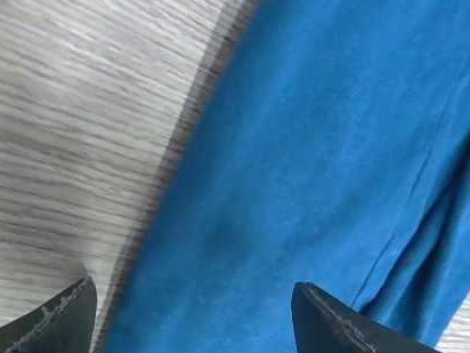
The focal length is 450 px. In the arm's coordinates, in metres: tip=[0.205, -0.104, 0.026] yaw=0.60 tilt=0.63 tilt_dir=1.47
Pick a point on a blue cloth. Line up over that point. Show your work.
Blue cloth: pixel (381, 129)
Where the gripper would land: (182, 275)
Offset right in the image: about 0.081 m
Offset up in the image: about 0.046 m
Image right, in the arm's axes = (cos(yaw), sin(yaw)) = (cos(0.60), sin(0.60)) = (0.825, 0.565)
Image up, in the arm's axes = (-sin(yaw), cos(yaw)) = (-0.565, 0.825)
Move = offset right * image right + offset up * image up = 0.081 * (0.825, 0.565) + 0.046 * (-0.565, 0.825) = (0.041, 0.084) m
Target = tip + move = (0.205, -0.104) + (0.041, 0.084) = (0.246, -0.020) m
Distance to move = sqrt(0.041^2 + 0.084^2) = 0.093 m
Lined up already (within 0.02 m)? 0.093 >= 0.02, so no
